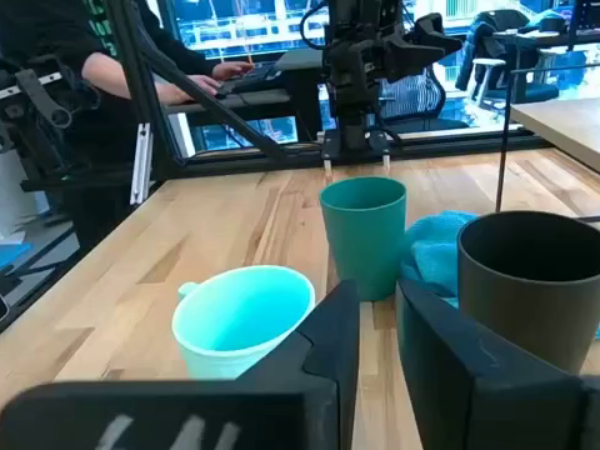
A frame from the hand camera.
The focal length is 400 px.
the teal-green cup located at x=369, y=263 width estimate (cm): 7
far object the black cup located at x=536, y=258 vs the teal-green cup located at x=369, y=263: teal-green cup
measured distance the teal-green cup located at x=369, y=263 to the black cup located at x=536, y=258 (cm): 15
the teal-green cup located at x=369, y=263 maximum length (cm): 12
